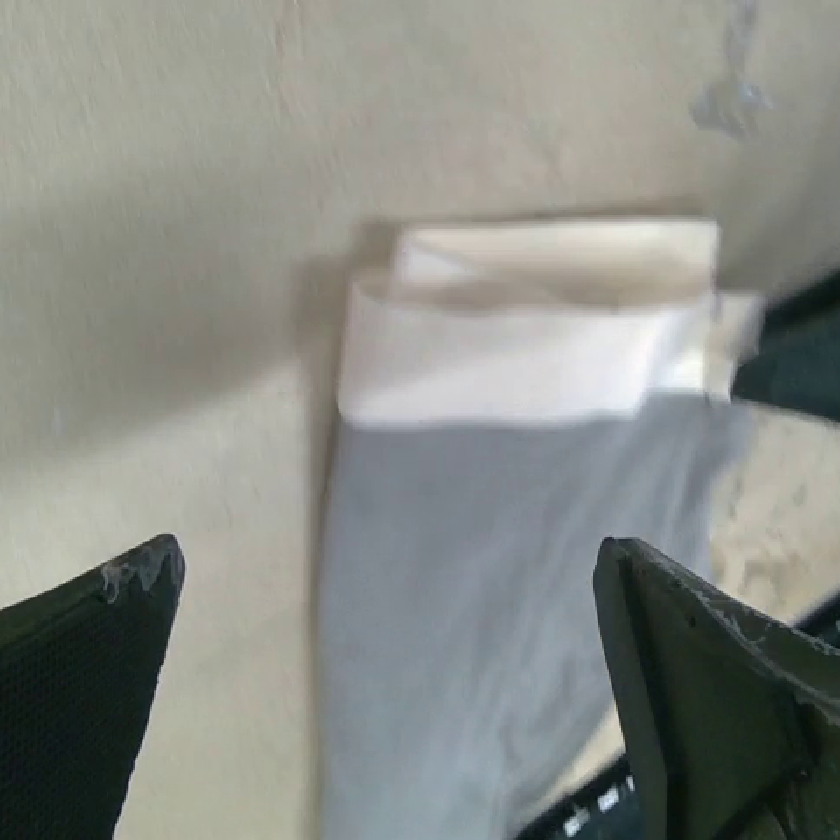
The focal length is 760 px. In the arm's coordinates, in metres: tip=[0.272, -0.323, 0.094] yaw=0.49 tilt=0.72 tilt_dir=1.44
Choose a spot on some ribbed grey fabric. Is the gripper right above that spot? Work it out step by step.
Ribbed grey fabric: at (476, 511)
Where the gripper would land: (287, 449)
Offset right in the picture ~ 0.065 m
Offset up in the picture ~ -0.031 m
Picture right, in the arm's axes = (cos(yaw), sin(yaw)) = (cos(0.49), sin(0.49)) = (0.882, 0.471)
Picture up, in the arm's axes = (-sin(yaw), cos(yaw)) = (-0.471, 0.882)
Move = offset right * picture right + offset up * picture up = 0.065 * (0.882, 0.471) + (-0.031) * (-0.471, 0.882) = (0.072, 0.003) m
Target = tip + move = (0.272, -0.323) + (0.072, 0.003) = (0.344, -0.320) m
Length of the move = sqrt(0.072**2 + 0.003**2) = 0.072 m
Lined up (within 0.02 m)? 0.072 >= 0.02, so no
